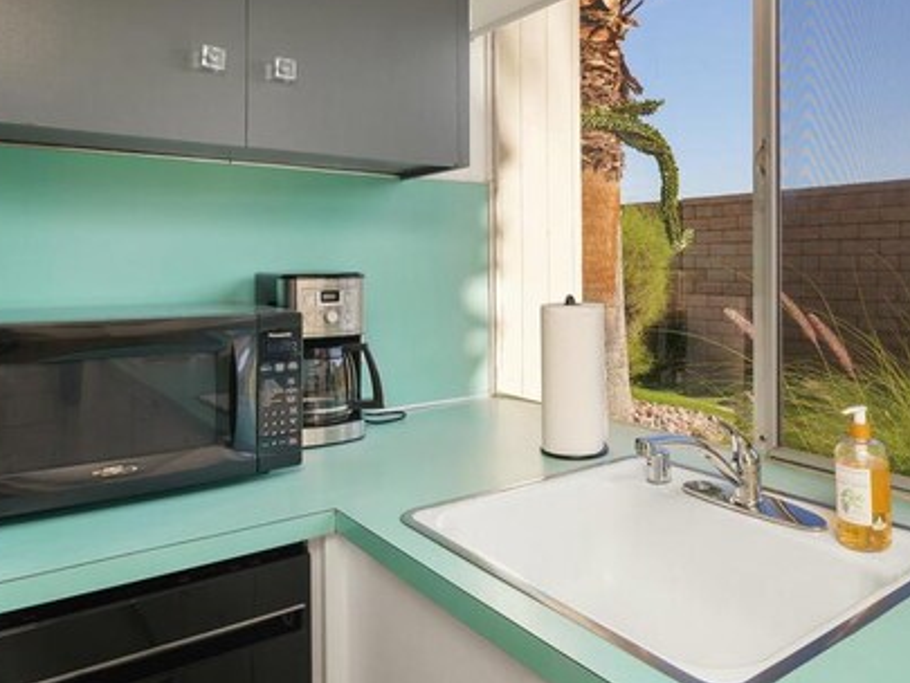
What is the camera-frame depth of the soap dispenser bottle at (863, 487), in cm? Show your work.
Edges: (863, 405), (863, 552)
Actual size across the view ≈ 20.7 cm
Size in the image = 552 − 405 = 147 px
Focal length ≈ 710 px
Distance from the camera = focal length × actual size / size in the image = 710 × 20.7 / 147 = 100.0 cm
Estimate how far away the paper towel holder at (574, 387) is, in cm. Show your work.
Edges: (572, 296), (574, 459)
Actual size across the view ≈ 34.0 cm
Size in the image = √((574 − 572)² + (459 − 296)²) = 163 px
Distance from the camera = focal length × actual size / size in the image = 710 × 34.0 / 163 = 148.1 cm
